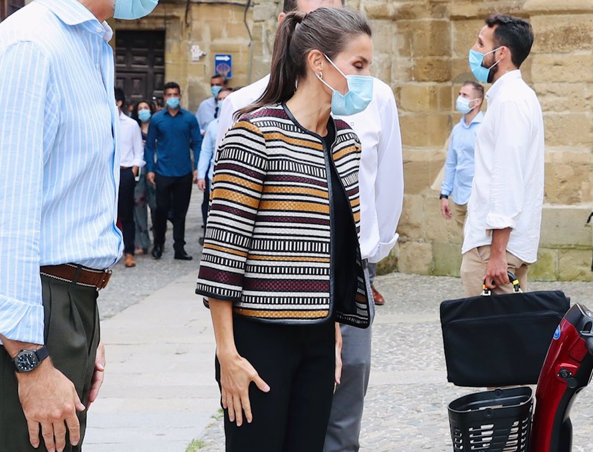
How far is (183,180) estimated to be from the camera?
17.0 m

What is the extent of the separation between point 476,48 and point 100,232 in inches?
177

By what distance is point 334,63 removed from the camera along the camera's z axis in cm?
409

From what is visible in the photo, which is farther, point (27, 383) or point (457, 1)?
point (457, 1)

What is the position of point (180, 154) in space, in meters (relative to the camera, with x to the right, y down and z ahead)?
(-1.27, -0.78, 16.87)

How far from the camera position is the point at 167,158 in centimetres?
1685

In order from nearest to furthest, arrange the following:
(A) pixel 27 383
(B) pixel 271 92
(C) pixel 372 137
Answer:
(A) pixel 27 383, (B) pixel 271 92, (C) pixel 372 137

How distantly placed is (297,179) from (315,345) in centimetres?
45

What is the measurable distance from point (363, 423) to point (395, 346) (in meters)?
2.50

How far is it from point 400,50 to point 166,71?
24.6 m

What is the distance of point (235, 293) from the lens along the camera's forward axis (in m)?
3.91

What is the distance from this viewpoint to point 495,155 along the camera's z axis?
732 cm

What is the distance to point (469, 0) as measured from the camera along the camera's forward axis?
15.0 metres

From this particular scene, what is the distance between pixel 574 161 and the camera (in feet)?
44.4

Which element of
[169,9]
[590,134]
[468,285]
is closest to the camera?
[468,285]

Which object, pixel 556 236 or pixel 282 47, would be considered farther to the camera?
pixel 556 236

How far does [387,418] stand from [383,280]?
6489 millimetres

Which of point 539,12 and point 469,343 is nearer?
point 469,343

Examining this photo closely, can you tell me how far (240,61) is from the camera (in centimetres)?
3917

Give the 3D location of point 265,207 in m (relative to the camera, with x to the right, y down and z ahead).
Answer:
(-0.08, -0.05, 3.98)

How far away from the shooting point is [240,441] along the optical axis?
3.98 m

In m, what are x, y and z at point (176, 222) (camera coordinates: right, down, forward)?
(-1.35, -0.04, 17.29)

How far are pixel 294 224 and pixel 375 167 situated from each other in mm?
1235
